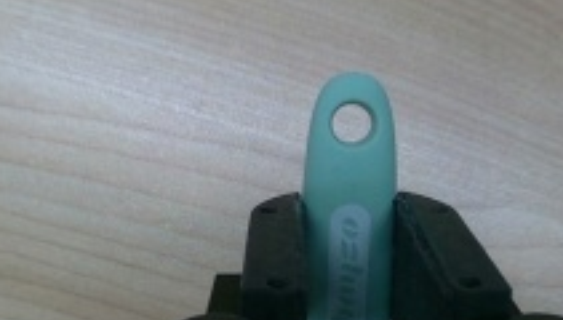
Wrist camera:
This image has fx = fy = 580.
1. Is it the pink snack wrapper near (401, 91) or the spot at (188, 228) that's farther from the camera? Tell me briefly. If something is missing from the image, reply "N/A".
N/A
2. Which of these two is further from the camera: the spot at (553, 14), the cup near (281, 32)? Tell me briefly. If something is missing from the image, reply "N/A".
N/A
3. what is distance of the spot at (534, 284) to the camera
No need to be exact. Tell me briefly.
Depth: 6 inches.
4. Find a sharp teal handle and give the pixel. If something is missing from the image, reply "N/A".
(348, 286)
